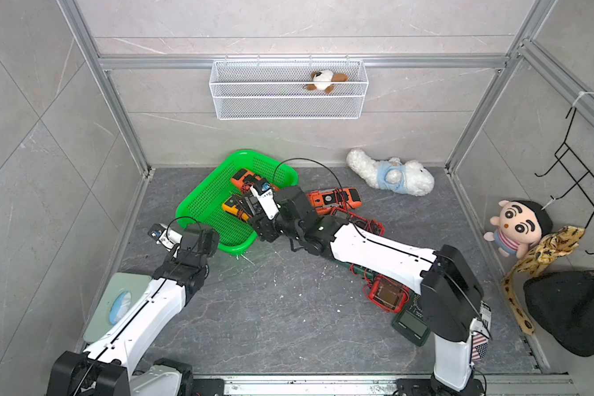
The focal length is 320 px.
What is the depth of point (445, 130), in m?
1.143
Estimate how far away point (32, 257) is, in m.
0.732
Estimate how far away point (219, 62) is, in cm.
91.3
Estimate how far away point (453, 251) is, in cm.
51.0
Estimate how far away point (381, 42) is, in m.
0.907
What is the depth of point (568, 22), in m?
0.765
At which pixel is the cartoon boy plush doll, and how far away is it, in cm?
(518, 223), 82.8 cm
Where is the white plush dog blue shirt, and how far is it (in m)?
(394, 175), 1.032 m
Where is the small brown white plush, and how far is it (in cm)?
(322, 80), 88.3 cm
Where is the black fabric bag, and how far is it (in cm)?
(557, 297), 69.3 cm
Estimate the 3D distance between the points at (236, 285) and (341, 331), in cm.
31.4
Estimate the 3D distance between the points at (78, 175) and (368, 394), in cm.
93.1
